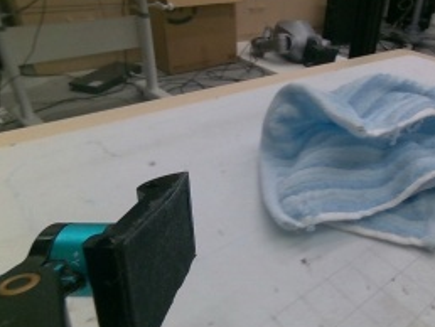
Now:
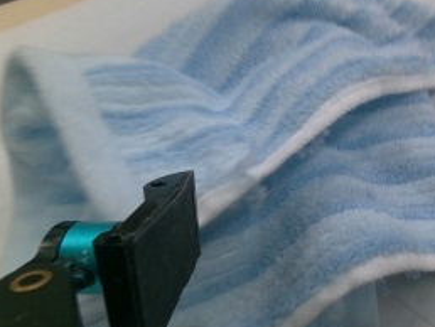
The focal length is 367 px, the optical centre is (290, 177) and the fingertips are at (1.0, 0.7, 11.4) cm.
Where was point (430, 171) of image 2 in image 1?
out of view
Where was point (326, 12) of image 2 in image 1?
[414, 89]
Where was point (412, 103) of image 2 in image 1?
out of view
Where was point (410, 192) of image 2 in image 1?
out of view
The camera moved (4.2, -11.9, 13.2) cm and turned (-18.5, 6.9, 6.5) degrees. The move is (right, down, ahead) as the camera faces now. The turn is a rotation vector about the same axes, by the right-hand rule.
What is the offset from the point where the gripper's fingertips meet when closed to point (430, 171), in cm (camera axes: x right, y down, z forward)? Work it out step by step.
Match in image 1: out of view, so can't triangulate
Depth by eye: about 15.7 cm
Right of the camera = (x - centre x) * depth / focal length = (430 - 290) * 15.7 / 367 = 6.0 cm
Down from the camera = (y - centre y) * depth / focal length = (171 - 177) * 15.7 / 367 = -0.3 cm
Offset = (right, down, depth) - fingertips = (6.0, -0.3, 15.7) - (1.0, 0.7, 11.4) = (5.0, -1.0, 4.3) cm
If I closed now, would that point be between the fingertips? no
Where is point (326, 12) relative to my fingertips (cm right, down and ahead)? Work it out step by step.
Match in image 1: (414, 89)
Lens distortion: small
Without the rotation = (414, 89) rotated by (18.5, -6.9, -6.5) degrees = (362, -60)
Parallax in y = -60 - 12 = -72 px
Pixels from centre = -60 - 177 = -237 px
Depth = (focal length * move down - pixels from centre * move ahead) / parallax = (367 * (-11.9) - (-237) * 13.2) / (-72) = (-4367.3 - (-3128.4)) / (-72) = -1238.9 / (-72) = 17.2 cm
Right of the camera = (x - centre x) * depth / focal length = (326 - 290) * 17.2 / 367 = 1.7 cm
Down from the camera = (y - centre y) * depth / focal length = (12 - 177) * 17.2 / 367 = -7.7 cm
Offset = (right, down, depth) - fingertips = (1.7, -7.7, 17.2) - (1.0, 0.7, 11.4) = (0.7, -8.4, 5.8) cm
If I closed now, would that point be between the fingertips? no
